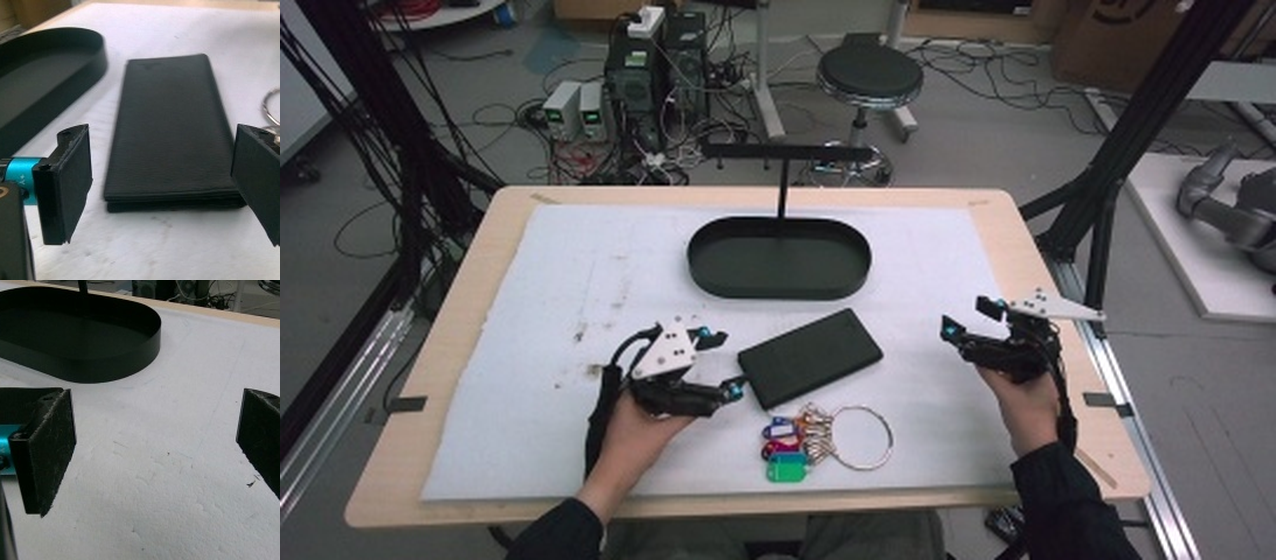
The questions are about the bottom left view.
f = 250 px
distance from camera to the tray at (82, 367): 10 in
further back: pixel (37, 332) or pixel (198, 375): pixel (37, 332)
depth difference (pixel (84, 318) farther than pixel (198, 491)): 8 in
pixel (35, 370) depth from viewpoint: 11 in
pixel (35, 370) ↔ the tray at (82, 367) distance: 3 in
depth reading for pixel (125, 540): 6 in
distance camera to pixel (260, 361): 11 in
